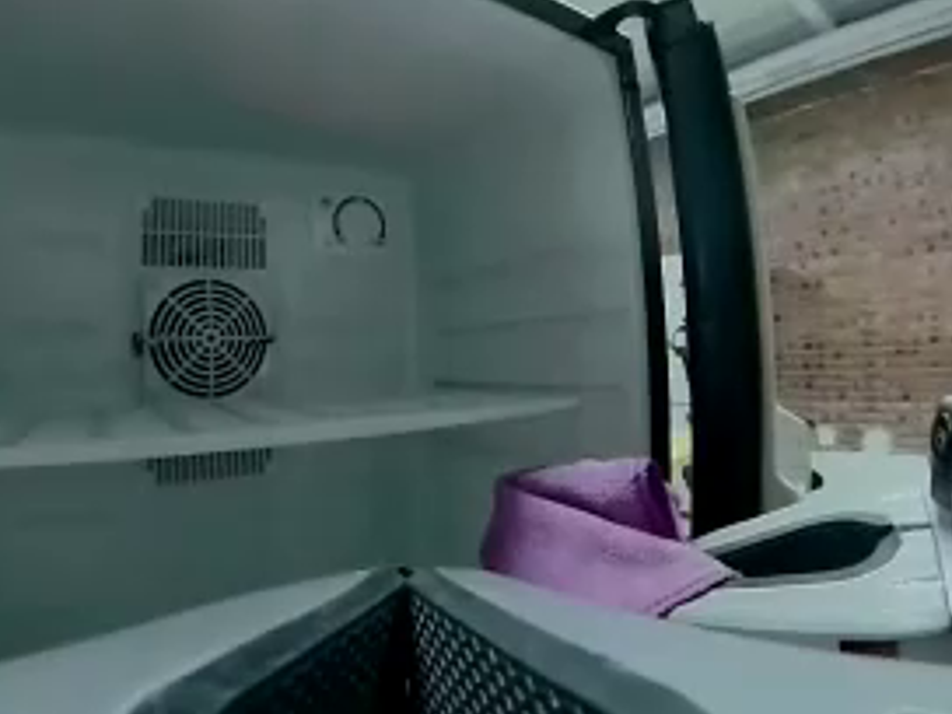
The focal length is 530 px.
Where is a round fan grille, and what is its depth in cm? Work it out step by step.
Location: (201, 341)
Endpoints: (153, 320), (263, 357)
Size in the image = sqrt((263 - 153)^2 + (357 - 320)^2) = 116 px
Physical size ≈ 7.9 cm
Distance from the camera = focal length * physical size / size in the image = 530 * 7.9 / 116 = 36.1 cm
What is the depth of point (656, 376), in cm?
26.9
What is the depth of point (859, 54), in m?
2.13
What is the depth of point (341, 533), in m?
0.39
